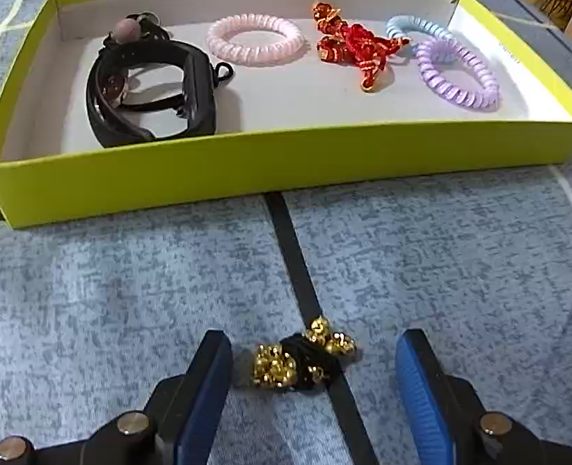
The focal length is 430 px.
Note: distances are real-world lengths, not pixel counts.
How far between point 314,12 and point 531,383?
233 mm

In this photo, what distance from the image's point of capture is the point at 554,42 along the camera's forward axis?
1.013ft

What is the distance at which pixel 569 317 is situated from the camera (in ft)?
0.477

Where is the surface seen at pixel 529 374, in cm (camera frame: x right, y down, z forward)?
(8.7, 5.2, 13.0)

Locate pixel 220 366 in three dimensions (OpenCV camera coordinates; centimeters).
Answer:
(-1.7, 3.4, 10.5)

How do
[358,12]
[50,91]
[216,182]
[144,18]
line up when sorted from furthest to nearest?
[358,12], [144,18], [50,91], [216,182]

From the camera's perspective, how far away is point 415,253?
0.153m

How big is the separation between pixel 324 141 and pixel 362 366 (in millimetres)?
76

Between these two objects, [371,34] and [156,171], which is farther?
[371,34]

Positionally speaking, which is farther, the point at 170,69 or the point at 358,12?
the point at 358,12

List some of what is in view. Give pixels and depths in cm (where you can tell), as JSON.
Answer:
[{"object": "green tray", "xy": [283, 161], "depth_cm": 14.9}, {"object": "blue bedspread", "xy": [456, 253], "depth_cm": 15.7}, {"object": "black-and-gold bead bracelet", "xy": [305, 357]}]

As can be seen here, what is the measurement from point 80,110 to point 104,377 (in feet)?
0.416

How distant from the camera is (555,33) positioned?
12.83 inches

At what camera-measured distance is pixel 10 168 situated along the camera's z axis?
11.7cm

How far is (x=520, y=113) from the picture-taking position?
22.3 centimetres

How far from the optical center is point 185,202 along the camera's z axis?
153 millimetres

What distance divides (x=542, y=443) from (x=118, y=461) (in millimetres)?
83

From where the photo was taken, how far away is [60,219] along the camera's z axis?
0.466 ft
